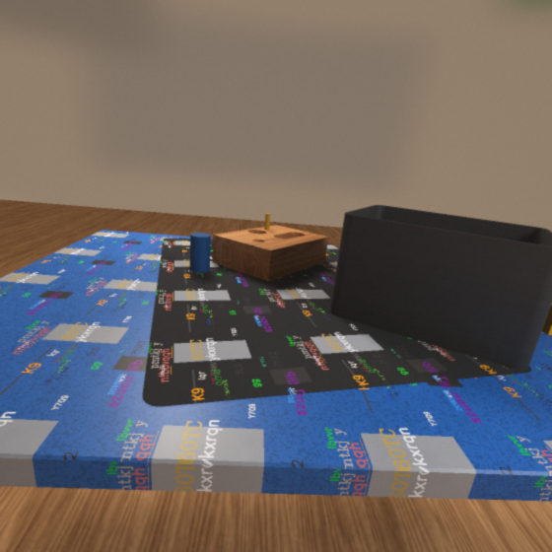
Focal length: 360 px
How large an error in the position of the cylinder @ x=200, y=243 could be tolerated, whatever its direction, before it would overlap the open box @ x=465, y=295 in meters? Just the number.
0.246

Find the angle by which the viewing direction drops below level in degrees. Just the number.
18

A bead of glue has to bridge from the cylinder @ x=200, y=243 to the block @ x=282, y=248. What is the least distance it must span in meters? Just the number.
0.033

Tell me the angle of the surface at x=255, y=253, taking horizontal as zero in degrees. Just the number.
90

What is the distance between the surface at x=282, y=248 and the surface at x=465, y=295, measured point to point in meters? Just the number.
0.315

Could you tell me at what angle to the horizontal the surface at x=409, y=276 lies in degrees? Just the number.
90

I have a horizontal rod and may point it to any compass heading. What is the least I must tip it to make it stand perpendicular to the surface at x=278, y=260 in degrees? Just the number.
0

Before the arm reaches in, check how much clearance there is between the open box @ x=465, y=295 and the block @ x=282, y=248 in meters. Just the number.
0.121

